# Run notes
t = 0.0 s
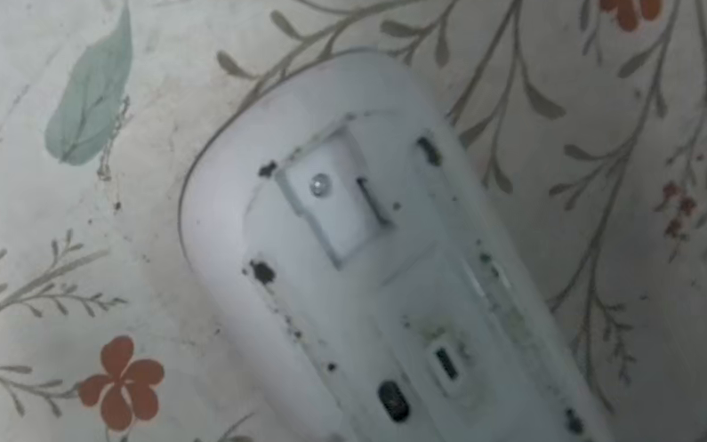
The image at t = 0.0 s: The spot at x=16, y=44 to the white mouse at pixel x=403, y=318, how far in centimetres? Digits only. 8.6
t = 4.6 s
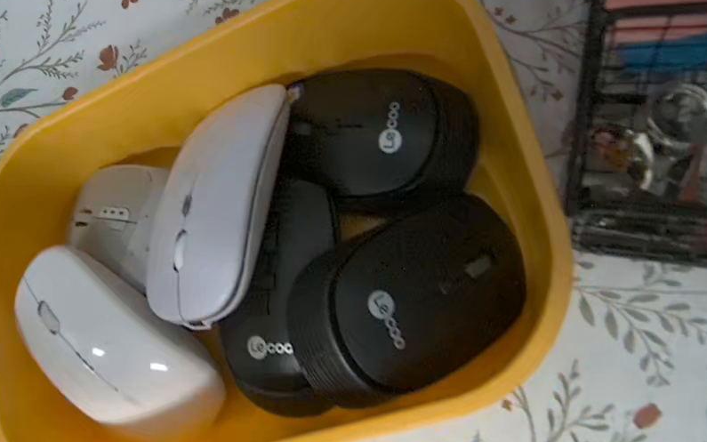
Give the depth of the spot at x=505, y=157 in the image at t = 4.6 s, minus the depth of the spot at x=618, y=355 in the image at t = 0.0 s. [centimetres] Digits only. 8.6
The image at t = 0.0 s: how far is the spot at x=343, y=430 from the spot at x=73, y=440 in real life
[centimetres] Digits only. 6.1
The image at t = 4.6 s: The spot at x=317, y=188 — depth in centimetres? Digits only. 26.0
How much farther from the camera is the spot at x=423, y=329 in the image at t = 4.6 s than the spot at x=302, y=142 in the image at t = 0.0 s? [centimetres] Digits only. 12.4
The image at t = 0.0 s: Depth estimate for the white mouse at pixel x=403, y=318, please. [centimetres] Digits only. 11.0
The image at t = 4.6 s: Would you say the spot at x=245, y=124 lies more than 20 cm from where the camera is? Yes.
